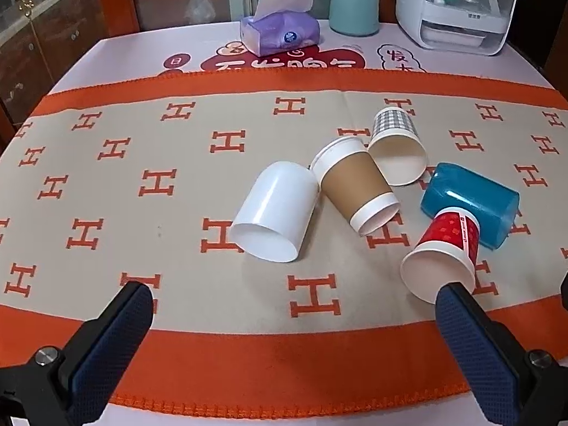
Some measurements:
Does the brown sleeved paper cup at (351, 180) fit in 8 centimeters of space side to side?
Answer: Yep
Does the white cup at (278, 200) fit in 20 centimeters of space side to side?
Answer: Yep
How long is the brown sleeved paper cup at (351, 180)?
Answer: Roughly 10.0 centimeters at its longest.
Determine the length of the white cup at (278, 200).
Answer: Roughly 10.2 centimeters at its longest.
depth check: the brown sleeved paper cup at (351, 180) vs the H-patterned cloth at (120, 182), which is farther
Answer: That's the H-patterned cloth.
